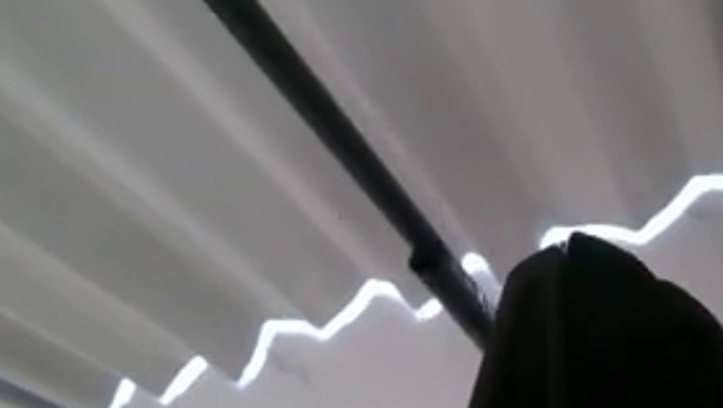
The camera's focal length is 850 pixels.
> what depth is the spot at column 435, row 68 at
Somewhere near 132.6 centimetres.
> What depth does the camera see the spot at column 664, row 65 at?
That's 134.8 centimetres.
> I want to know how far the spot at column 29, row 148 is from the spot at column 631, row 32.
roughly 90.4 centimetres
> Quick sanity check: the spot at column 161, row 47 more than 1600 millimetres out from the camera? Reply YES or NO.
NO
